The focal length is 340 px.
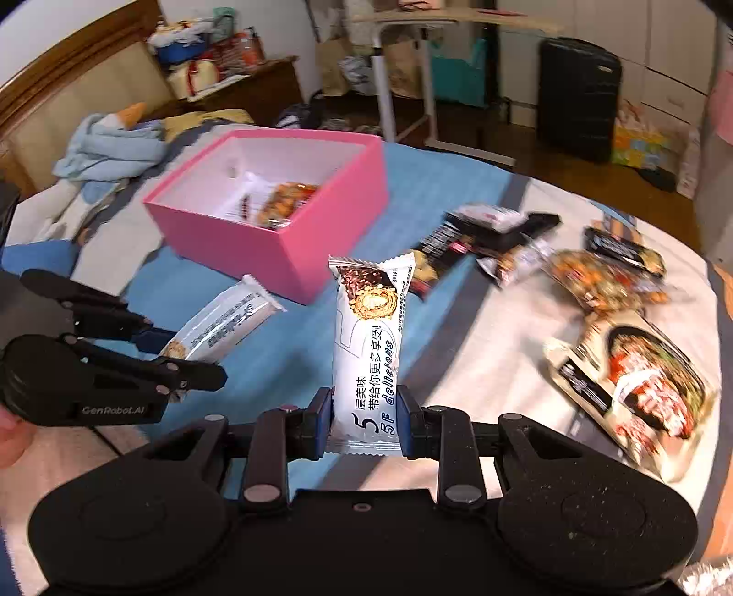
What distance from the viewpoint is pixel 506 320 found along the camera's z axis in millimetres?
321

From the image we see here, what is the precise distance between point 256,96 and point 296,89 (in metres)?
0.210

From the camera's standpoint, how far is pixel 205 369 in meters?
0.192

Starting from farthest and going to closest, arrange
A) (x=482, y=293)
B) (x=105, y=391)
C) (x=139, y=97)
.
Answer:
(x=139, y=97)
(x=482, y=293)
(x=105, y=391)

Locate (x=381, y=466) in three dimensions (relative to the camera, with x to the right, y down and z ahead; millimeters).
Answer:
(17, 121, 265)

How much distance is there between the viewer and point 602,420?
215mm

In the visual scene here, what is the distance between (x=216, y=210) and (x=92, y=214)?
0.530 m

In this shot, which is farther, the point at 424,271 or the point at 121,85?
the point at 121,85

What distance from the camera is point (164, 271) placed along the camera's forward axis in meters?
0.481

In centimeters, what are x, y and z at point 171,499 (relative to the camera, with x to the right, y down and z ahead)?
(-3.5, 3.3, 4.9)

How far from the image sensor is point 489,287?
1.147 ft

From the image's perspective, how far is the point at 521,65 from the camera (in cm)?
111.5

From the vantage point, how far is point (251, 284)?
225 millimetres

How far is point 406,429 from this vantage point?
0.107 meters

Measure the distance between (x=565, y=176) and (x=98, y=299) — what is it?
58.84 inches

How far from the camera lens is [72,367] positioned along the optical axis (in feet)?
0.361

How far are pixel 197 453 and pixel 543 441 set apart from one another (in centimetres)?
8.7

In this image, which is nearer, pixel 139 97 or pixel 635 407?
pixel 635 407

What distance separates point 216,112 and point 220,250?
3.018 ft

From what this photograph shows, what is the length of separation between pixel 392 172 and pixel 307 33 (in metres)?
1.622

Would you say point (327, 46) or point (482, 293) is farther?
point (327, 46)

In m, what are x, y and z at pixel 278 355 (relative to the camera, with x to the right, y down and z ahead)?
(-0.086, 0.037, 0.349)

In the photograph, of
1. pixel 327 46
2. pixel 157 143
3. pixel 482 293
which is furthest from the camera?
pixel 327 46
